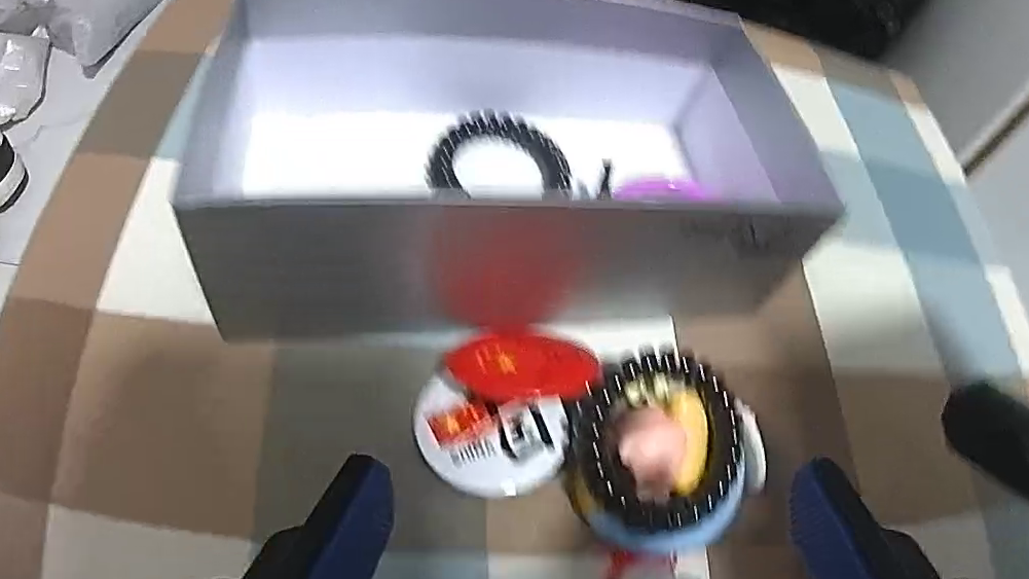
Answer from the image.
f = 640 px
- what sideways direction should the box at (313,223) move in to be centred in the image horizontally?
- Right
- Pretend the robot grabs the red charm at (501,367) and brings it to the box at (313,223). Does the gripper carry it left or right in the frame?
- Left
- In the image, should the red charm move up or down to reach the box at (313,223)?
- Up
